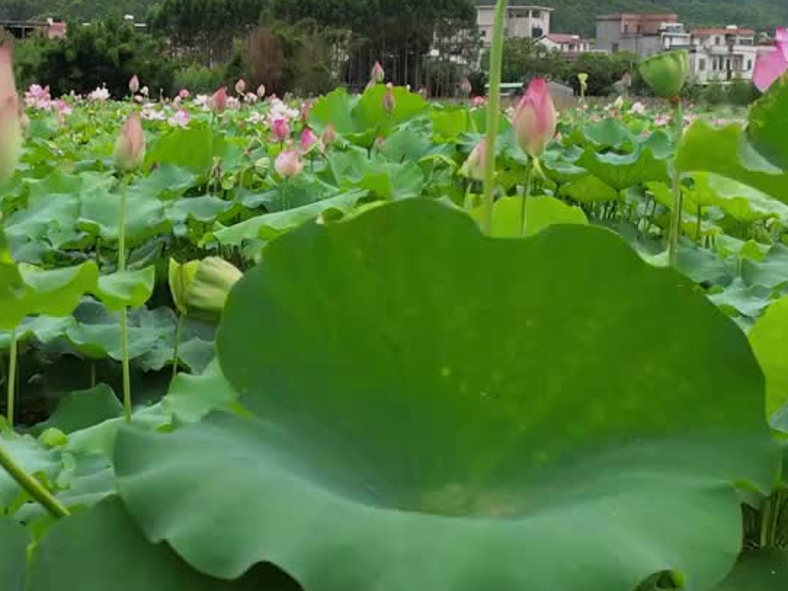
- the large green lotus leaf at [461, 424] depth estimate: 1.23 meters
